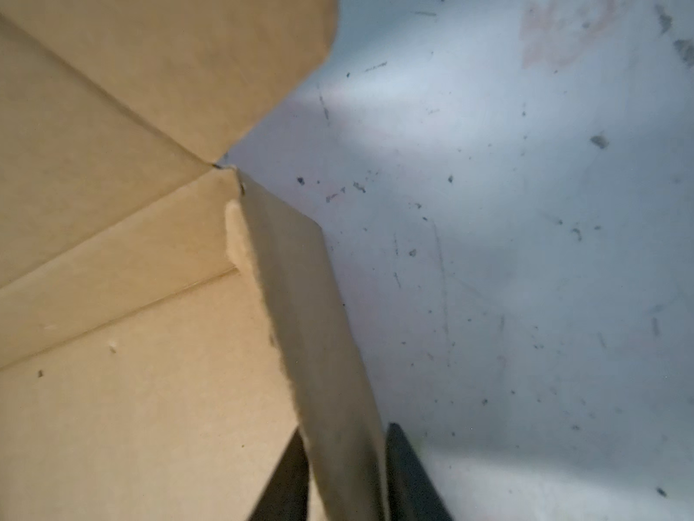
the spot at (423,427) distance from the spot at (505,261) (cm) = 6.6
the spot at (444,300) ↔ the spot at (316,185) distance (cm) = 6.9
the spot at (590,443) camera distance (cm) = 9.6
